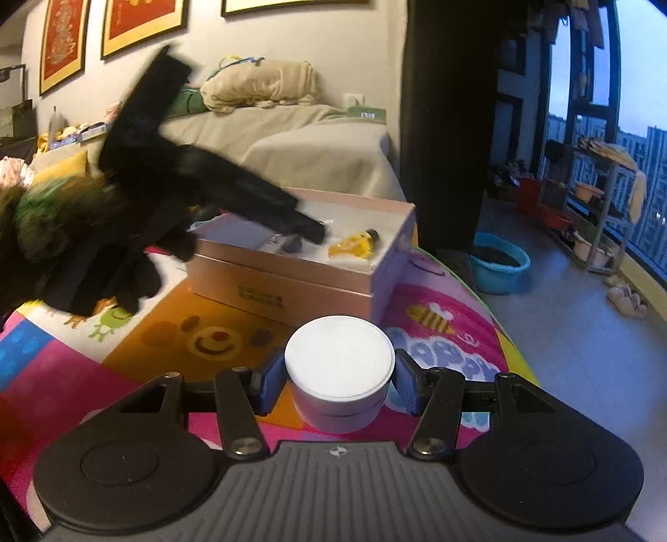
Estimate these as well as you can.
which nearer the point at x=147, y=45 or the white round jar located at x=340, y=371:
The white round jar located at x=340, y=371
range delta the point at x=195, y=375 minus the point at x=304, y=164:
-12.3 in
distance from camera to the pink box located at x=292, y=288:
9.9 in
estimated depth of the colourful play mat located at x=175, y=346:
9.6 in
